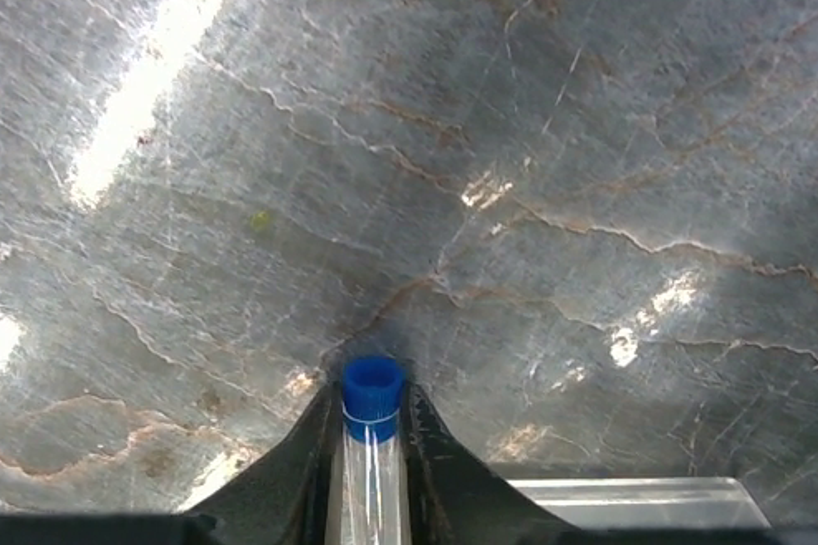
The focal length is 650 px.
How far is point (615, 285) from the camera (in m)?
0.14
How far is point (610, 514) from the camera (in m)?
0.17
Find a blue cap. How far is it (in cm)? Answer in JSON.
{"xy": [375, 378], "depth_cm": 14.3}
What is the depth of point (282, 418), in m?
0.15
